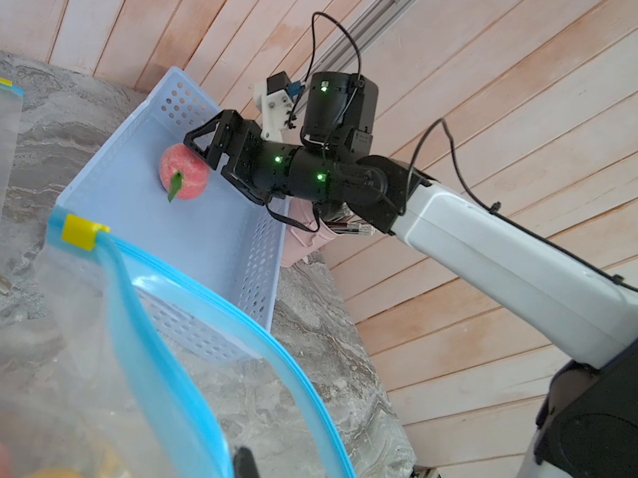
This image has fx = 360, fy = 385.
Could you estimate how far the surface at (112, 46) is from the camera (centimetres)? About 46 cm
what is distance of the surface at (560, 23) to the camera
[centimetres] About 62 cm
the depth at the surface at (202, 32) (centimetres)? About 53 cm
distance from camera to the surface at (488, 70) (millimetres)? About 654 mm
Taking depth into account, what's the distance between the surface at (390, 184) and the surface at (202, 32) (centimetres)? About 37 cm
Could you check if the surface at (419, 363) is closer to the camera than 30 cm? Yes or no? No
